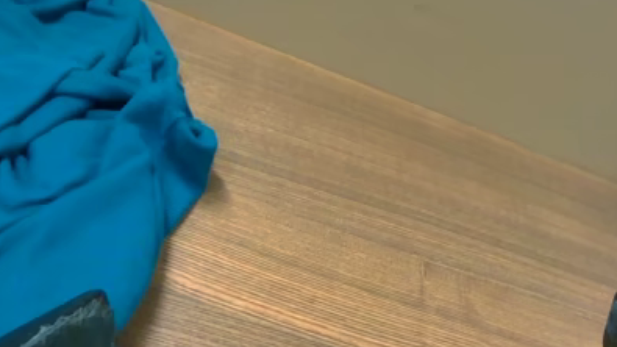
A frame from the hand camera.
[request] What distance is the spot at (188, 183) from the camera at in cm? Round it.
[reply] approximately 36 cm
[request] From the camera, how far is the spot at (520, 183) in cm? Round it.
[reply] approximately 53 cm
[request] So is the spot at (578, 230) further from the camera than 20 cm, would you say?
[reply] yes
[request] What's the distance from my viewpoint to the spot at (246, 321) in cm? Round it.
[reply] approximately 30 cm
